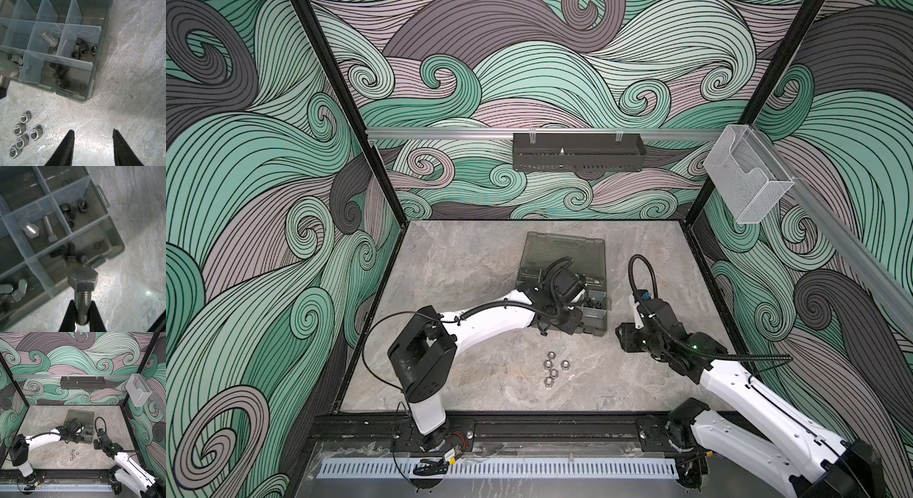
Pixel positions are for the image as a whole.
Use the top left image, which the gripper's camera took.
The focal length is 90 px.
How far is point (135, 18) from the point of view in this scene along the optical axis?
0.203 meters

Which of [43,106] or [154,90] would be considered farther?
[43,106]

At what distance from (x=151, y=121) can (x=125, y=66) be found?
112mm

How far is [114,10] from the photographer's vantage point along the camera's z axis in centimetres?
22.1

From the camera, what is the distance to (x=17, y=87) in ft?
0.913

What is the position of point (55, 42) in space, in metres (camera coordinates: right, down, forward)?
(-0.067, -0.095, 0.242)

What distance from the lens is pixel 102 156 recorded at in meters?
0.186

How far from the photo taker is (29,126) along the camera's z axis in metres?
0.247

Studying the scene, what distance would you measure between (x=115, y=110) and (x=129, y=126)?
0.036 meters

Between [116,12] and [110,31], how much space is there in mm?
48

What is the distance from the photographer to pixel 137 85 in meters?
0.182

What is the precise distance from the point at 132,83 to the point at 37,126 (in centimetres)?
24.1

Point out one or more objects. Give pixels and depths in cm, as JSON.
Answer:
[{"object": "nuts", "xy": [22, 142], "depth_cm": 24.1}]

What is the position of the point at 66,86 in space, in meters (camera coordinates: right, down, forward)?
(-0.036, 0.007, 0.218)

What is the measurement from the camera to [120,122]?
0.602 ft

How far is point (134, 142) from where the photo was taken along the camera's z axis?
0.560 ft

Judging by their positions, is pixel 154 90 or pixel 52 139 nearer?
pixel 154 90

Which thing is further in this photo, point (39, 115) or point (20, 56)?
point (20, 56)
